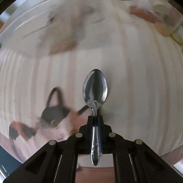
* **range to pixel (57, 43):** 13 centimetres.
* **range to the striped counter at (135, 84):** 11 centimetres.
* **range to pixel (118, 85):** 12 centimetres.
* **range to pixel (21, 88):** 13 centimetres.
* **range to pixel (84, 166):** 10 centimetres.
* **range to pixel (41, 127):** 12 centimetres.
